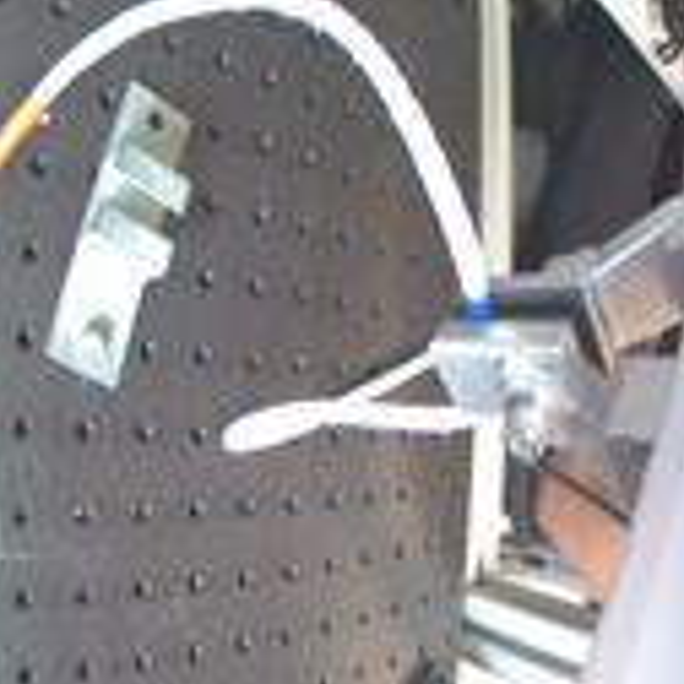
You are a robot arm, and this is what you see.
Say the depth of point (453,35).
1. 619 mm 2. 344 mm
2
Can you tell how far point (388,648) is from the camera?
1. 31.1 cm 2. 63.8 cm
1
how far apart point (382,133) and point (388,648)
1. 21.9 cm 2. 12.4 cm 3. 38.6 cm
1
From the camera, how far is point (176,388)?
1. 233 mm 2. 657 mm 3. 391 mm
1
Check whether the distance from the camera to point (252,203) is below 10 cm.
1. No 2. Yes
1
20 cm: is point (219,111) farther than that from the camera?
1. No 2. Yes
2
